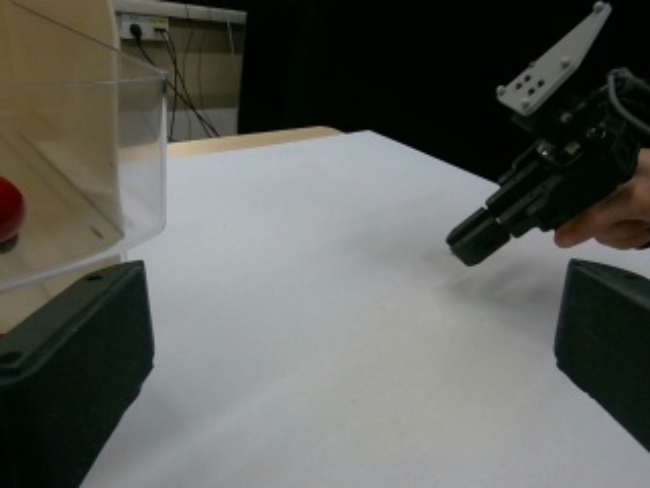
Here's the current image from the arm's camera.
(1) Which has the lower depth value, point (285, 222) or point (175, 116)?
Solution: point (285, 222)
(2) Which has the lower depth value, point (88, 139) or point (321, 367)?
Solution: point (88, 139)
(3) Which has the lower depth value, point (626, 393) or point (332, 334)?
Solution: point (626, 393)
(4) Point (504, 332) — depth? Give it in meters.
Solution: approx. 0.338 m
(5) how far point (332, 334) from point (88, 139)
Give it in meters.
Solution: approx. 0.209 m
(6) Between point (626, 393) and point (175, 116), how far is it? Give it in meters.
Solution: approx. 1.893 m
